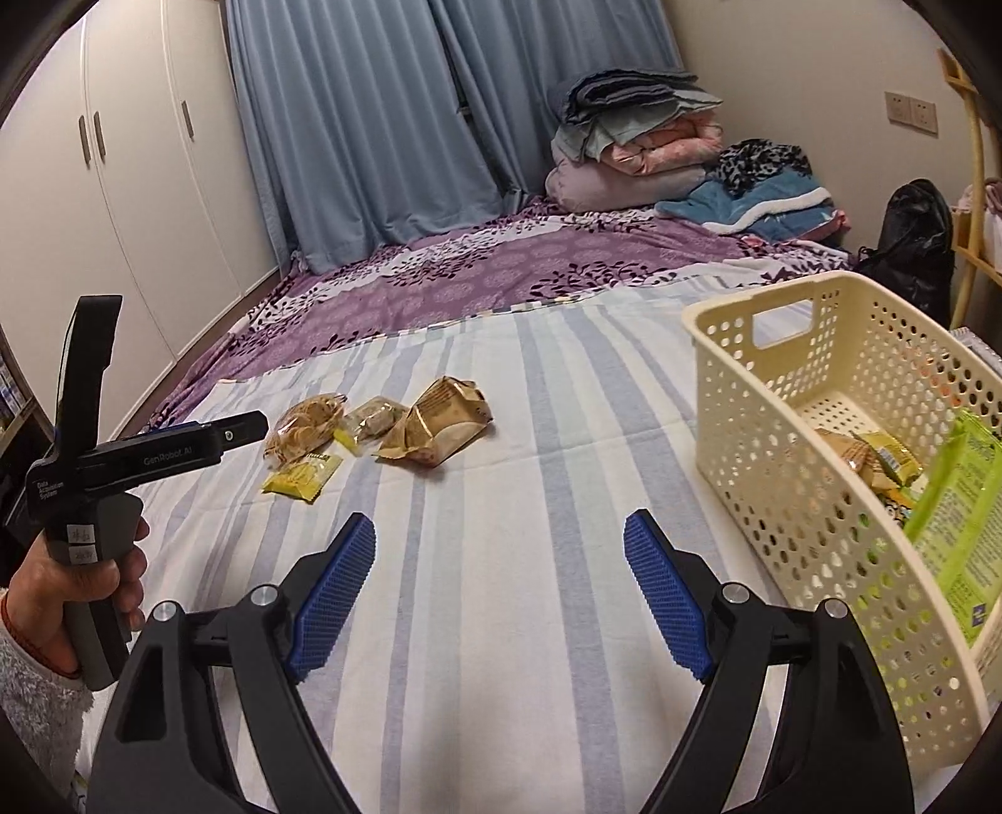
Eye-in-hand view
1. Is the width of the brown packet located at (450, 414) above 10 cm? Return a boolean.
False
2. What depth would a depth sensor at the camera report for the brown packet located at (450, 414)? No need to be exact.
31 cm
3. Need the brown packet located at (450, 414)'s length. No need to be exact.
8 cm
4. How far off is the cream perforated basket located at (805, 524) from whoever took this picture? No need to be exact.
12 cm
